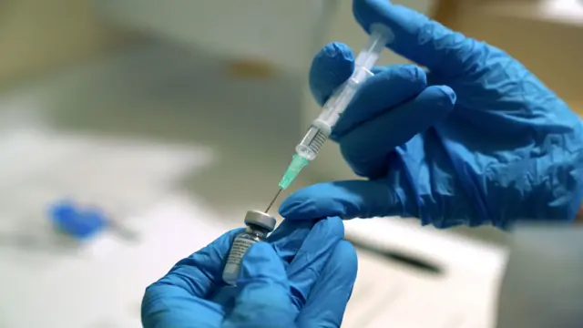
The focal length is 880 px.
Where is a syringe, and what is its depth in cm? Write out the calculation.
Pixel: (336, 105)
Edges: (281, 189), (387, 28)
Size in pixels = sqrt((387 - 281)^2 + (189 - 28)^2) = 193 px
True size: about 9.0 cm
Distance = focal length * true size / size in pixels = 880 * 9.0 / 193 = 41.0 cm
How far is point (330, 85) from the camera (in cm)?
42.2
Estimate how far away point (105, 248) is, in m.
0.579
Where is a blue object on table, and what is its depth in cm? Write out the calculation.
Pixel: (76, 220)
Edges: (49, 211), (104, 228)
Size in pixels = sqrt((104 - 49)^2 + (228 - 211)^2) = 58 px
True size: about 3.8 cm
Distance = focal length * true size / size in pixels = 880 * 3.8 / 58 = 57.7 cm
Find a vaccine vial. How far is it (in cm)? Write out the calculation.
Pixel: (246, 241)
Edges: (223, 280), (264, 213)
Size in pixels = sqrt((264 - 223)^2 + (280 - 213)^2) = 79 px
True size: about 3.3 cm
Distance = focal length * true size / size in pixels = 880 * 3.3 / 79 = 36.8 cm
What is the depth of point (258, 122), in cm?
71.2
